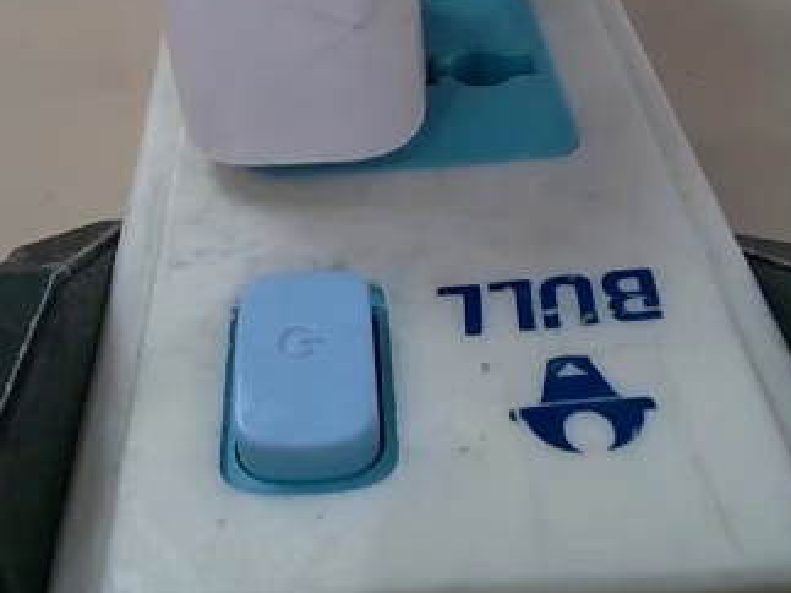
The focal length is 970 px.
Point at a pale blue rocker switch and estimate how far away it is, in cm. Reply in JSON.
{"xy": [307, 373], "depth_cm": 7.0}
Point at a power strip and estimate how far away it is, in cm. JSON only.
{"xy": [432, 317], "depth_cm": 7.8}
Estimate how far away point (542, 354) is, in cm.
7.4
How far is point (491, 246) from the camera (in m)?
0.083
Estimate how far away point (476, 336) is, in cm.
7.6
